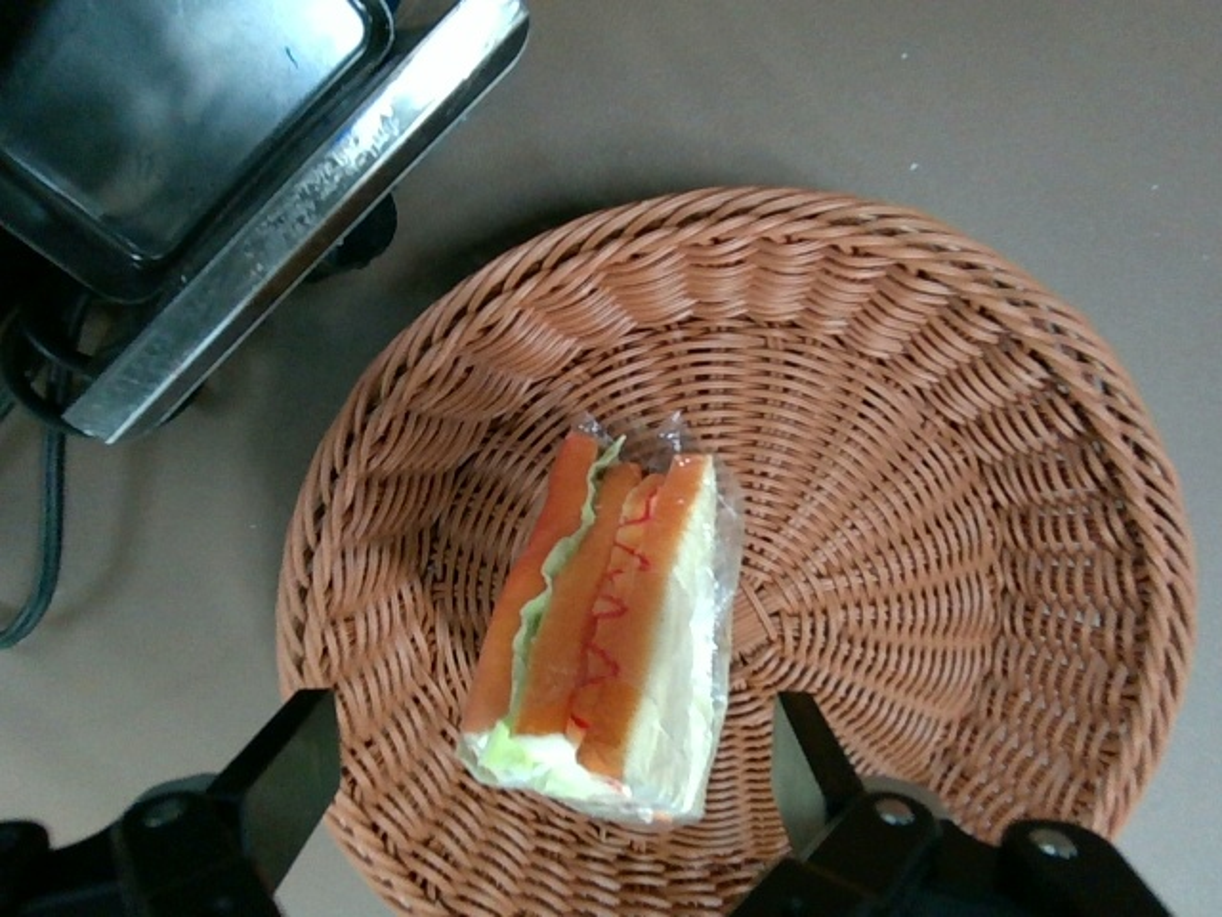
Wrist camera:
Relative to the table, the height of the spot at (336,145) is 81 mm.
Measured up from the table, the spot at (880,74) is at 0 mm.
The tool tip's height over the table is 125 mm.
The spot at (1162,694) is 59 mm above the table.
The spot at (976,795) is 31 mm above the table.
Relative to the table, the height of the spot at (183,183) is 48 mm.
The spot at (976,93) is 0 mm above the table.
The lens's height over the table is 274 mm.
